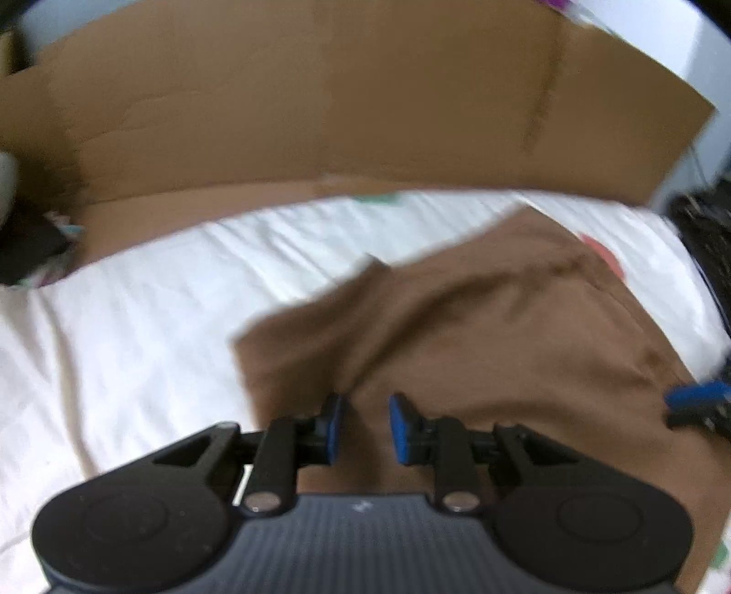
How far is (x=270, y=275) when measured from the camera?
22.6 cm

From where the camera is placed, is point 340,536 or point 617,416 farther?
point 617,416

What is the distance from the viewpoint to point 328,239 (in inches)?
9.93

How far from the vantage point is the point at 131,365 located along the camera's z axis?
6.95 inches

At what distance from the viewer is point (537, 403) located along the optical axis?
169 mm

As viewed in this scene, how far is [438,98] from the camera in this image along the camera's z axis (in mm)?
247

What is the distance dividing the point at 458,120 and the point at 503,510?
1.008 feet

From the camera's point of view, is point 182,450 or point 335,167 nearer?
point 182,450

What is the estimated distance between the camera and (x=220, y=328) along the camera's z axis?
0.654 feet

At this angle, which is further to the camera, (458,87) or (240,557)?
(458,87)

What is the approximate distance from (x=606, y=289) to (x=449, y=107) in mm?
205

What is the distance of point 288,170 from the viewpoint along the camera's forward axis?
309 mm

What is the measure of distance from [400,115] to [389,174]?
0.065 metres

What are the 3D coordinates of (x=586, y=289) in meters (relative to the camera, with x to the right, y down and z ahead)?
(0.171, -0.020, 0.214)

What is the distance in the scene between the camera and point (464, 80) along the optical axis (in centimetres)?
22.9

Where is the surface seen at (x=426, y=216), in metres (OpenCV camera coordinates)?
(0.053, -0.085, 0.276)

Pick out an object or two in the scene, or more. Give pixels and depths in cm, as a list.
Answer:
- cardboard sheet [343,100]: 25.3 cm
- brown garment [480,338]: 18.9 cm
- white bed sheet [136,329]: 19.2 cm

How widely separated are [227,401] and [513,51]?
34.6 cm
